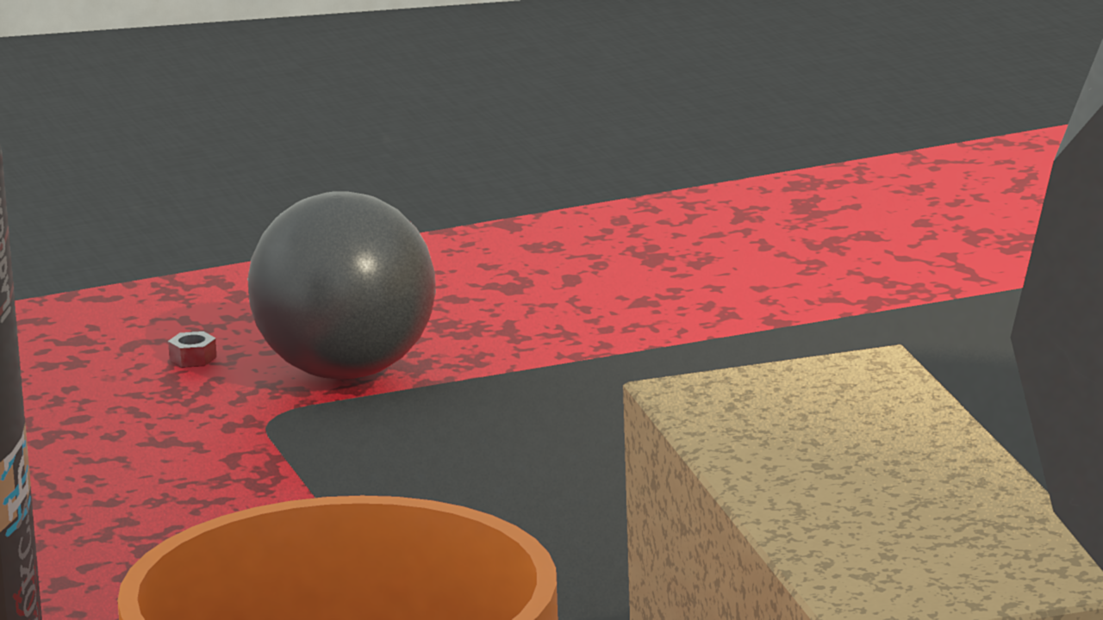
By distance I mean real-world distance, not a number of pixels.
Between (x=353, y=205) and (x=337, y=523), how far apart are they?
280 millimetres

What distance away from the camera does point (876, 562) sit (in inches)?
26.85

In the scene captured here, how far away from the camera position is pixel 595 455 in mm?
913

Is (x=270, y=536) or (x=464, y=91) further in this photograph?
(x=464, y=91)

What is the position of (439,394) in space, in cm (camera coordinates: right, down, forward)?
(-2.5, 1.9, 94.8)

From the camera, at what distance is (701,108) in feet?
12.576

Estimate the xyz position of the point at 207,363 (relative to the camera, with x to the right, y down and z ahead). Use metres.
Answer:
(-0.080, 0.013, 0.971)

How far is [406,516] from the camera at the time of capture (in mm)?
668

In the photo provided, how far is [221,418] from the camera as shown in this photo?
940 millimetres

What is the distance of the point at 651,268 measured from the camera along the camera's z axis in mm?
1021

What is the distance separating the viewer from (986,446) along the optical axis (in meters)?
0.726

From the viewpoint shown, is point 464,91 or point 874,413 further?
point 464,91

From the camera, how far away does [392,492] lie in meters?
0.897

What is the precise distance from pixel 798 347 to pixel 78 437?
16.8 cm

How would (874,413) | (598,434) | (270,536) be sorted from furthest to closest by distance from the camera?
(598,434) → (874,413) → (270,536)

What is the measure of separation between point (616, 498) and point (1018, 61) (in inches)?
121.36

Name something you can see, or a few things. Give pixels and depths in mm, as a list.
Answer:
- nut [192, 349]: 968 mm
